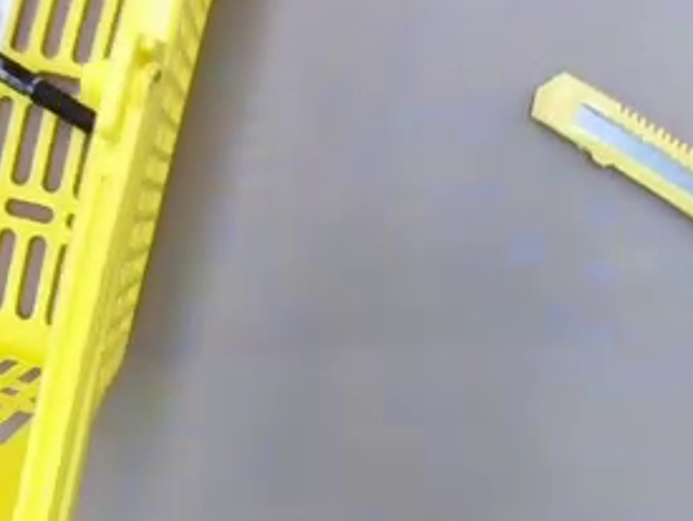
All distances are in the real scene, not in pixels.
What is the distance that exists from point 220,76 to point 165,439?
0.149 m

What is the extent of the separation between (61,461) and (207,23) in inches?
8.93

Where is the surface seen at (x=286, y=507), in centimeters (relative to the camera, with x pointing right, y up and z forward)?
(-2.4, -10.1, 36.5)

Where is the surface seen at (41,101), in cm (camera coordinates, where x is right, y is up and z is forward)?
(-11.8, 6.5, 34.4)

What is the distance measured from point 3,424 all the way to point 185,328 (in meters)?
0.097

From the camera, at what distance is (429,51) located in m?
0.358

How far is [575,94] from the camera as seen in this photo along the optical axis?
350 millimetres

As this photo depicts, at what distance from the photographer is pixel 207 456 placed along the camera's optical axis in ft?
1.194

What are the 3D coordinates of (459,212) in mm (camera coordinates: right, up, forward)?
(45, 19, 360)

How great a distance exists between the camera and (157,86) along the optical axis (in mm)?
181

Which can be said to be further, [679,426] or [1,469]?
[679,426]

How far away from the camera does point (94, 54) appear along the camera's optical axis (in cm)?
35.2

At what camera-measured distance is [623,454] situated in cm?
36.4

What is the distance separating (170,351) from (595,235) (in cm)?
17.8

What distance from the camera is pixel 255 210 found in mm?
360

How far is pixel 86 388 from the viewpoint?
0.182 meters

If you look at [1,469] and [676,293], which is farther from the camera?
[676,293]

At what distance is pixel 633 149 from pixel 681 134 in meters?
0.024

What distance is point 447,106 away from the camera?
14.12 inches

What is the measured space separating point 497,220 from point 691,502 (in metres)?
0.147
